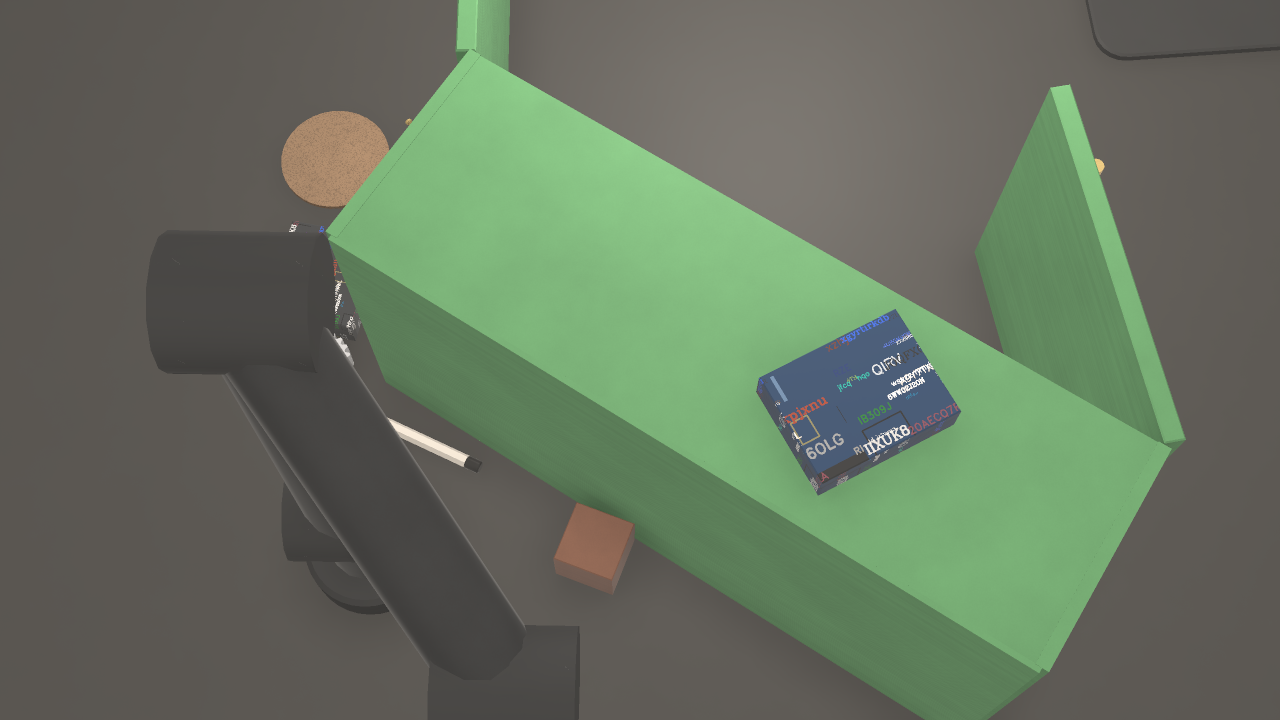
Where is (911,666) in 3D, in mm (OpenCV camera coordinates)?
(184, 208, 1098)

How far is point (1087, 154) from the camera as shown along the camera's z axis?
3.525 feet

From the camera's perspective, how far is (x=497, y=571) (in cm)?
124.0

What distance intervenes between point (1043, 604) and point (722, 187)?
0.520 metres

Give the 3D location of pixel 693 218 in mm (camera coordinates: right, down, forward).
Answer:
(35, -92, 1056)

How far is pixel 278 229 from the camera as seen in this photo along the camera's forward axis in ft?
4.411

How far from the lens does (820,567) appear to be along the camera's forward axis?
1.027 metres

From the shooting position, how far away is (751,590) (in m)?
1.177

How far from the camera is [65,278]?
4.355ft

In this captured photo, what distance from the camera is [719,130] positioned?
1380 mm

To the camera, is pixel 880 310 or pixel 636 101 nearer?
pixel 880 310

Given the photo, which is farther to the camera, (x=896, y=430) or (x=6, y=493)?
(x=6, y=493)

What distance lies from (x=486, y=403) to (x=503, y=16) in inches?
14.33

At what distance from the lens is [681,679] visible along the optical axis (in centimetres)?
121.0

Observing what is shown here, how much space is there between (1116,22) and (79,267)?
906 millimetres

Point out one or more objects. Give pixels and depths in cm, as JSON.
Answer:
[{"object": "pencil", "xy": [437, 447], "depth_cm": 126.6}, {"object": "cube", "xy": [594, 548], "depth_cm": 119.9}]

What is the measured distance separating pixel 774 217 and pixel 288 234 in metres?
0.609

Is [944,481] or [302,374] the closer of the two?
[302,374]
